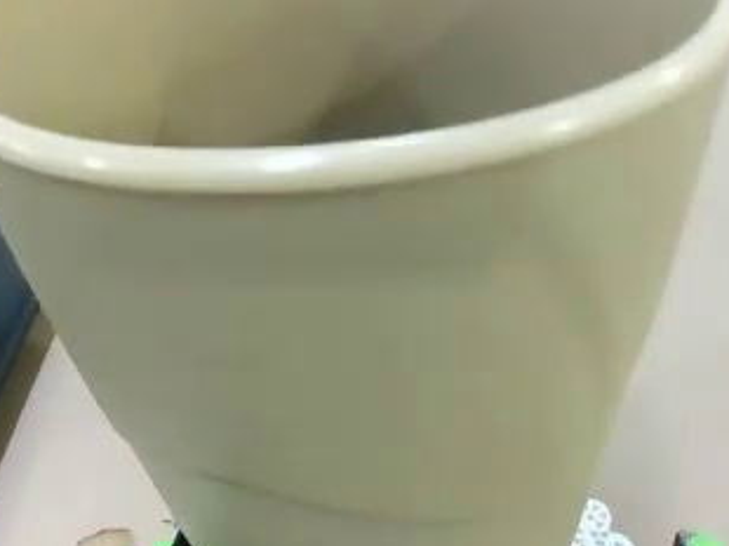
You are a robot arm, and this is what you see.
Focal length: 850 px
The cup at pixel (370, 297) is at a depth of 6.3 centimeters.
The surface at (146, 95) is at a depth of 12.0 centimeters.
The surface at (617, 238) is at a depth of 7.0 centimeters.
